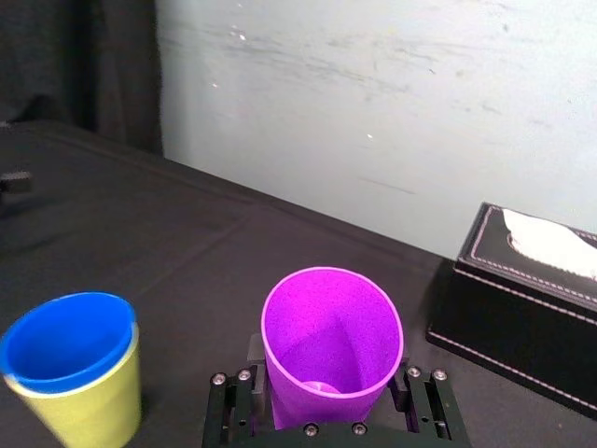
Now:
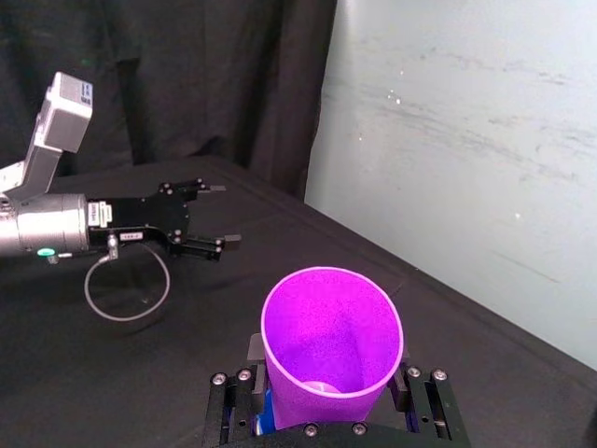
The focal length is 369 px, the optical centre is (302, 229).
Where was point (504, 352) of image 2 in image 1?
[352, 254]
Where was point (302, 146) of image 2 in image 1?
[150, 97]
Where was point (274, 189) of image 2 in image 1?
[118, 144]
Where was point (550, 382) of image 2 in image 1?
[393, 271]
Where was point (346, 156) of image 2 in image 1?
[205, 106]
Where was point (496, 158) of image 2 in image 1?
[341, 81]
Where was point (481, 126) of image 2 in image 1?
[323, 51]
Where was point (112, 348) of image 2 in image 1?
out of view
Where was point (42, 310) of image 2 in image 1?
out of view
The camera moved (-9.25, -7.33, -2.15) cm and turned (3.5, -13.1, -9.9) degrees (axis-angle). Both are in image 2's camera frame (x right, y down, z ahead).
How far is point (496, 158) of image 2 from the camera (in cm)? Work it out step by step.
Match in image 1: (341, 81)
Lens distortion: small
Without the rotation = (341, 81) rotated by (-3.5, 13.1, 9.9) degrees = (452, 115)
Shift in x = 452 - 496 = -44 px
Pixels from centre = 452 - 302 = 150 px
Depth = (focal length * move right - pixels from centre * move ahead) / shift = (369 * (-9.25) - 150 * (-2.15)) / (-44) = (-3413.25 - (-322.5)) / (-44) = -3090.75 / (-44) = 70.2 cm
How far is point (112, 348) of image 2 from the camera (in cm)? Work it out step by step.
Match in image 1: out of view, so can't triangulate
Estimated depth: about 38.0 cm
